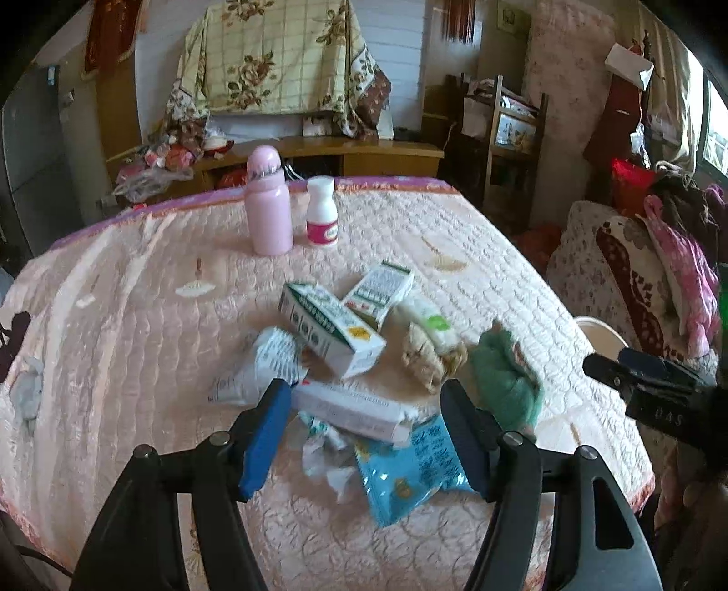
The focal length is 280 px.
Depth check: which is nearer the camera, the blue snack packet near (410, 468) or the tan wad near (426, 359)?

the blue snack packet

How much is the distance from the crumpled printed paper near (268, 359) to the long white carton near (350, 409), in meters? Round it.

0.08 meters

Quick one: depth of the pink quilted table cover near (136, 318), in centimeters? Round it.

31 centimeters

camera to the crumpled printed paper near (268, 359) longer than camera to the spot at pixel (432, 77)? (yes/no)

no

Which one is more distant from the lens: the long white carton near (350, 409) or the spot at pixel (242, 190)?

the spot at pixel (242, 190)

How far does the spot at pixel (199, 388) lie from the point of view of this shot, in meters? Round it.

0.25 meters

